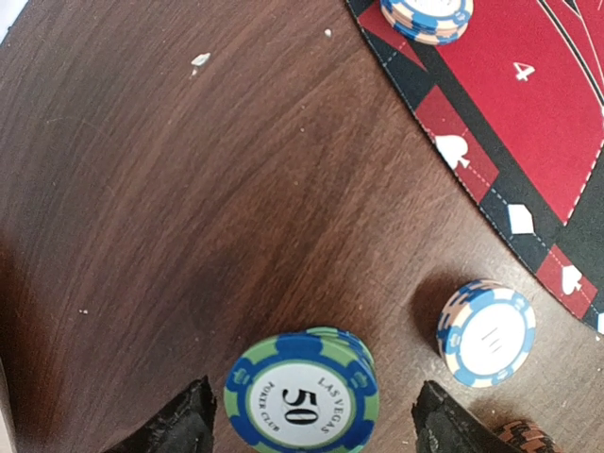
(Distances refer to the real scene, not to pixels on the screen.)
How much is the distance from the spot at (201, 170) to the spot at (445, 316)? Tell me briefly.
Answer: Estimated: 110 mm.
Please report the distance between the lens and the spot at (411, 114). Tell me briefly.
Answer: 114 mm.
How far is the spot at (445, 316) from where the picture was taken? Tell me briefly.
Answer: Its depth is about 110 mm.
